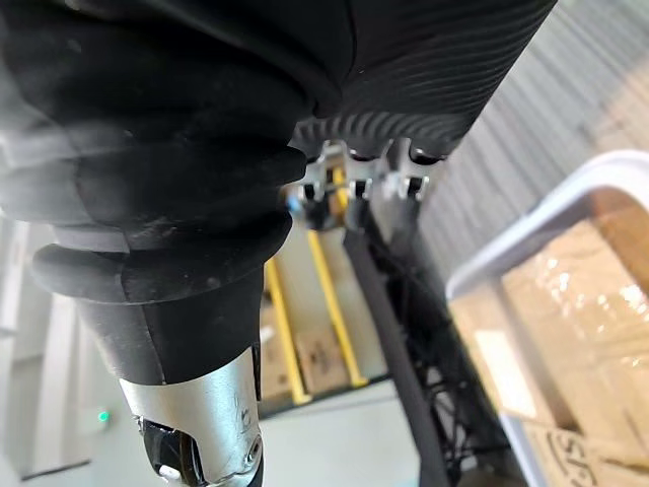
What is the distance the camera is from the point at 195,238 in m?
0.063

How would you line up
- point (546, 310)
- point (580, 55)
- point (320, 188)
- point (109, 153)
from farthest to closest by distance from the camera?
point (580, 55)
point (546, 310)
point (320, 188)
point (109, 153)

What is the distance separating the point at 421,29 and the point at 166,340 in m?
0.088

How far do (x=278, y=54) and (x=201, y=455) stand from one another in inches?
4.30

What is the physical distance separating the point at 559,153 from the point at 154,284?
91.3cm

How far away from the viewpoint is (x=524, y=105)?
2.474 feet

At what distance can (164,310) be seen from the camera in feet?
0.233

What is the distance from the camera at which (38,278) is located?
0.202 ft

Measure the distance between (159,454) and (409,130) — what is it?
0.413ft

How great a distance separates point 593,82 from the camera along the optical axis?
1.951 ft

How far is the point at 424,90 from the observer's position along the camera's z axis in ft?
0.257

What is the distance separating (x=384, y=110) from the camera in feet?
0.276

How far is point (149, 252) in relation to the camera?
0.199ft

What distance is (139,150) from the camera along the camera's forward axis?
0.050 m

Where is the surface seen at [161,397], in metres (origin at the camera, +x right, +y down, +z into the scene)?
(-0.043, 0.040, 0.085)

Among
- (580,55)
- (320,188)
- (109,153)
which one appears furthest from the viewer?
(580,55)

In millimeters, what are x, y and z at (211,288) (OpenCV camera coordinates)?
(-23, 7, 68)

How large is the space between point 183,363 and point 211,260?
3.5cm

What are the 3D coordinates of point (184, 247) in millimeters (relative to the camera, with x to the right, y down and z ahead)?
(-27, -2, 62)

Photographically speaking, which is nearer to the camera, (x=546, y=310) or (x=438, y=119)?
(x=438, y=119)

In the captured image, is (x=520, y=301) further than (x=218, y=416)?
Yes

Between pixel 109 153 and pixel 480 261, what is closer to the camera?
pixel 109 153

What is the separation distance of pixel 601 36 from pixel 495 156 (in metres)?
0.357
